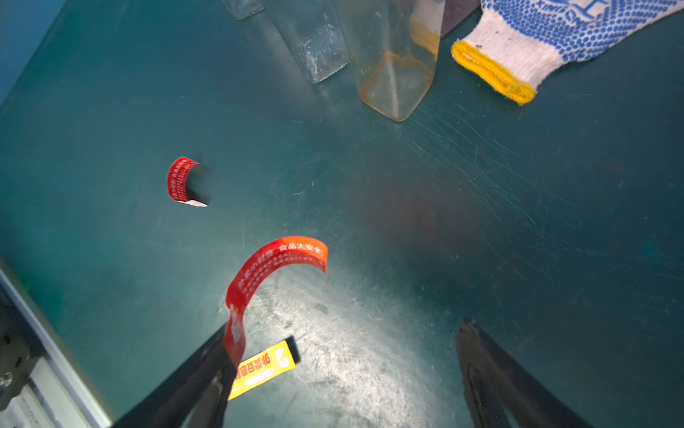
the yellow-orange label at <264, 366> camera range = 8.0in
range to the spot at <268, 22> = 11.2in
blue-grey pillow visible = N
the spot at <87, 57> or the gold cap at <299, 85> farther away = no gold cap in this image
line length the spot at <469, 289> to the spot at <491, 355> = 4.6in
